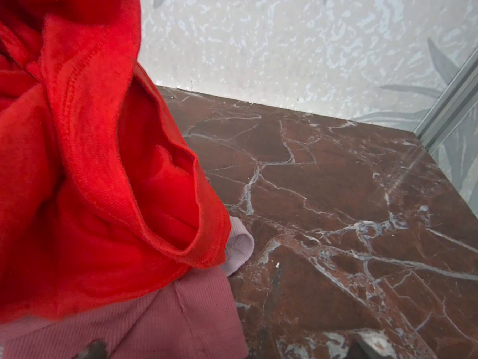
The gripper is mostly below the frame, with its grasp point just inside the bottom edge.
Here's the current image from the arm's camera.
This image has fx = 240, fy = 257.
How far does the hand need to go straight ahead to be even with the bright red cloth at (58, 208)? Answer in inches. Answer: ~1.5in
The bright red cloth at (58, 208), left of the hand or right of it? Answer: Left
